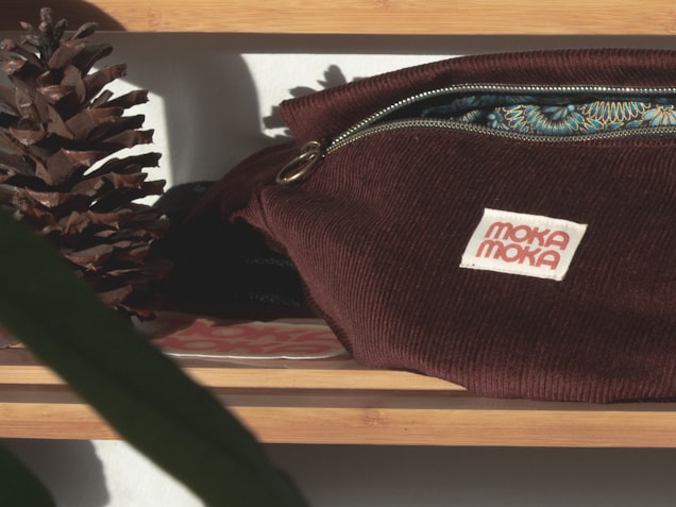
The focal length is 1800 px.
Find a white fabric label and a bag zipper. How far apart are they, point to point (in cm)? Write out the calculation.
White fabric label: at (523, 244), depth: about 76.1 cm
Bag zipper: at (651, 131), depth: about 78.1 cm
Difference across the image: about 7.4 cm
Depth difference = 78.1 - 76.1 = 2.0 cm
Straight-line distance = sqrt(difference across the image^2 + depth difference^2) = sqrt(7.4^2 + 2.0^2) = 7.7 cm
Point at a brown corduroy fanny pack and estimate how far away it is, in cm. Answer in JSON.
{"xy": [581, 225], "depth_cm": 76.3}
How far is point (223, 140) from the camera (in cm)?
95.7
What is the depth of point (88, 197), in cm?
80.2
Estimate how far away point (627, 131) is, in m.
0.785
